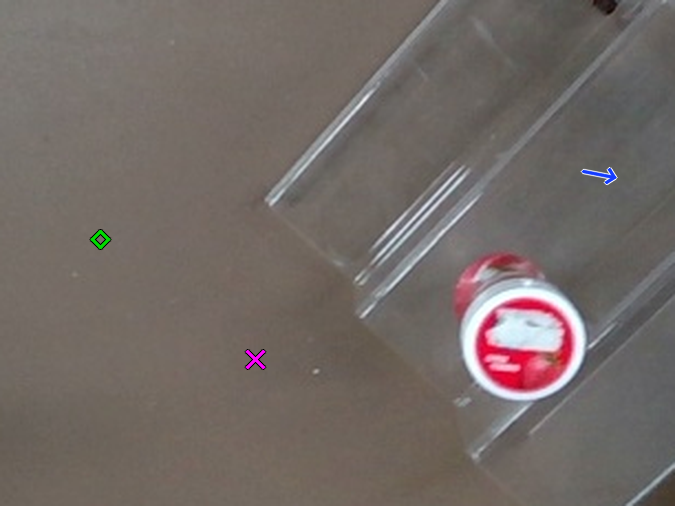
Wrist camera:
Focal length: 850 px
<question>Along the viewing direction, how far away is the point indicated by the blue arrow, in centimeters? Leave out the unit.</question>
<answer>46.3</answer>
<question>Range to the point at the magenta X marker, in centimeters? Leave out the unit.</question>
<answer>57.7</answer>
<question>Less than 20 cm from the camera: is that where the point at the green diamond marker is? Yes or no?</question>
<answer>no</answer>
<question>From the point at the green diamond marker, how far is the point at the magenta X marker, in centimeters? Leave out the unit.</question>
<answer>13.1</answer>
